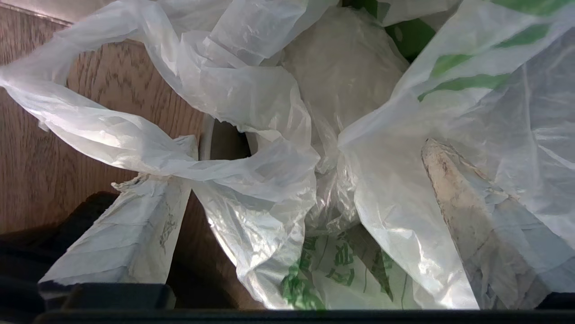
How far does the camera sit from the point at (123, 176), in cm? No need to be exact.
Maybe 50 centimetres.
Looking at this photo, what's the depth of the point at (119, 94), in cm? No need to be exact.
Roughly 43 centimetres.
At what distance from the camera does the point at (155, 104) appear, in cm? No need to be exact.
It's 44 centimetres away.
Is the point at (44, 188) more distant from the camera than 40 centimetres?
Yes
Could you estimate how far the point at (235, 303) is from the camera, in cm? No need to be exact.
It's roughly 54 centimetres from the lens.
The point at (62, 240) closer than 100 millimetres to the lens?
No
